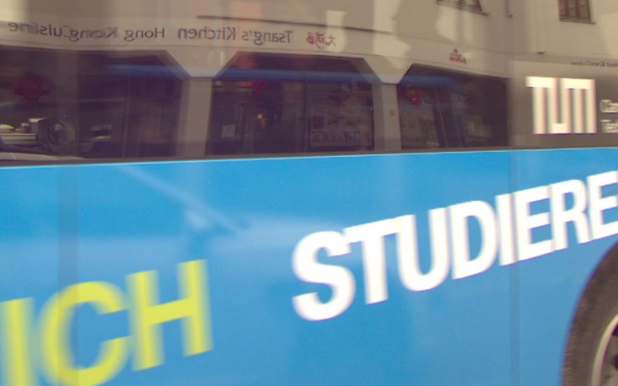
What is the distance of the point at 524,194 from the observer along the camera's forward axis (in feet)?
8.96

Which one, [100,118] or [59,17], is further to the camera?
[59,17]

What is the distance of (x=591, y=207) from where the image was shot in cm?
296

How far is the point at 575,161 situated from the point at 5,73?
2.84m

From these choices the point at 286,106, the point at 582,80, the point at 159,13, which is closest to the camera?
the point at 286,106

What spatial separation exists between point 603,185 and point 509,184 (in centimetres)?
55

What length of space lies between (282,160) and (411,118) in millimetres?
1395

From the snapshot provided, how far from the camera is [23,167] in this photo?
308 centimetres

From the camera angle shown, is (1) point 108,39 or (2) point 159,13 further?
(1) point 108,39

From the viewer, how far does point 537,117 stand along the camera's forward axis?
3374mm

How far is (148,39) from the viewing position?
2.79m

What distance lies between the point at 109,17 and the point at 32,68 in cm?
94

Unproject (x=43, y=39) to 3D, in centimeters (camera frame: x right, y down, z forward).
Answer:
(-147, -81, 394)

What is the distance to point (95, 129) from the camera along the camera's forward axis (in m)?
2.60

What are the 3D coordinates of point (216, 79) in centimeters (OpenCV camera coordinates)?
(-41, -48, 324)

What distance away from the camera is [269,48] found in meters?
2.02

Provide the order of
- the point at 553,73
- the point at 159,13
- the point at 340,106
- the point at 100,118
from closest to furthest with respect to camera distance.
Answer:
1. the point at 100,118
2. the point at 159,13
3. the point at 553,73
4. the point at 340,106

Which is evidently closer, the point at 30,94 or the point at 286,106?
the point at 286,106

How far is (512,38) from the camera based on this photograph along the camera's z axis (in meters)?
3.91

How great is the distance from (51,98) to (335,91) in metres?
2.17

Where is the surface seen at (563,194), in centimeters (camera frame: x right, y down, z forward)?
(91, -1, 287)

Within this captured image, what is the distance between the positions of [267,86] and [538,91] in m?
1.48

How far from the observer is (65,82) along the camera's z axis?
3250mm
